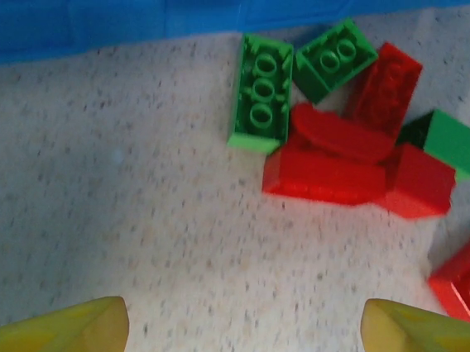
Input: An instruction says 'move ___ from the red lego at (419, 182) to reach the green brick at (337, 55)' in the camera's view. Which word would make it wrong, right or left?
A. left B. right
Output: B
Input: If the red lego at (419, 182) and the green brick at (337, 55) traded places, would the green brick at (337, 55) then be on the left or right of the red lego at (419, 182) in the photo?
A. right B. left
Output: A
